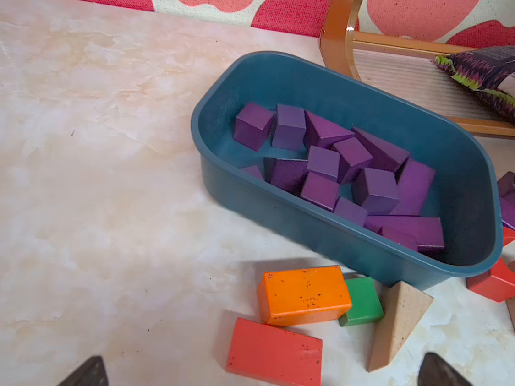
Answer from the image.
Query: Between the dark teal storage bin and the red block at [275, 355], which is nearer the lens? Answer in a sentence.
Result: The red block is closest.
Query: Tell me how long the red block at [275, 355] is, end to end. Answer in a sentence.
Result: It measures roughly 2.3 in.
